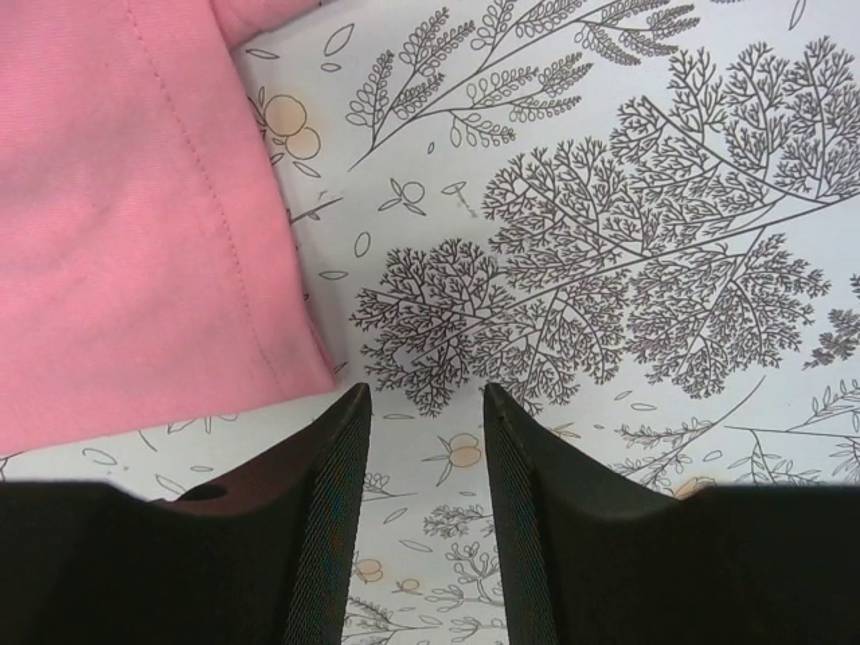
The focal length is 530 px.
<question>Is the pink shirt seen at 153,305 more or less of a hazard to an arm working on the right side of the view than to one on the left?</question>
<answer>Less</answer>
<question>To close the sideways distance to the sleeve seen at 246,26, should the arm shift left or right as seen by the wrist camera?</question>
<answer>Left</answer>
